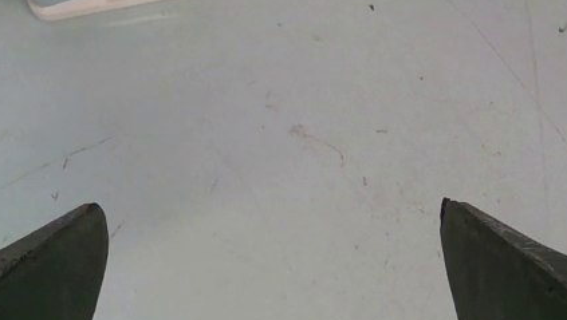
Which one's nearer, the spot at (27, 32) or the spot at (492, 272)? the spot at (492, 272)
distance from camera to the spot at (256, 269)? 32.4 cm
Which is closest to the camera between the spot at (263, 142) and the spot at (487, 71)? the spot at (263, 142)
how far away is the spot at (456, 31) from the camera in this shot 41.7 cm
